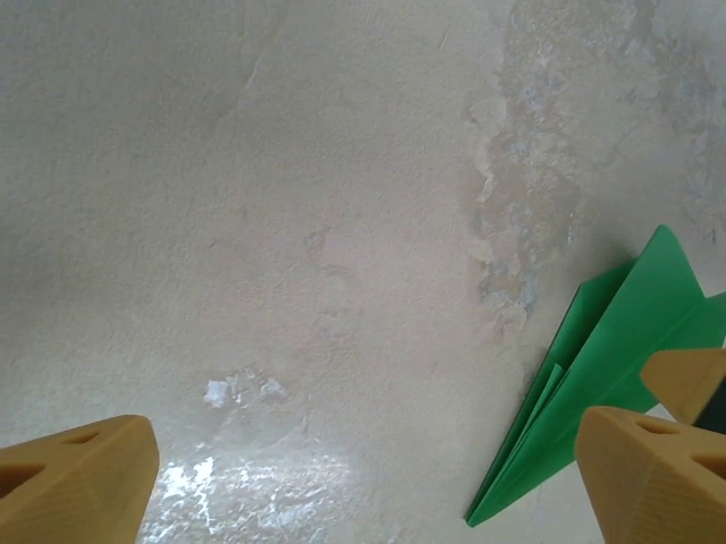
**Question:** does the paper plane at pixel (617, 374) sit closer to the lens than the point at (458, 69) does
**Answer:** No

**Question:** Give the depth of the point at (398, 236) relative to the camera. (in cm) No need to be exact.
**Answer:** 18cm

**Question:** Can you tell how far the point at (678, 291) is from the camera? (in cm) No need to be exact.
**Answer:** 27cm

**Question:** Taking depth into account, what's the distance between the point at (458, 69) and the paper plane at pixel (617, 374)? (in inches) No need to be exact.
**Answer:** 8in

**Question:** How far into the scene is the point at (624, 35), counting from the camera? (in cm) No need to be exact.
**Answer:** 25cm

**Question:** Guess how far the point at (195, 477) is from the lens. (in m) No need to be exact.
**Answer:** 0.15m

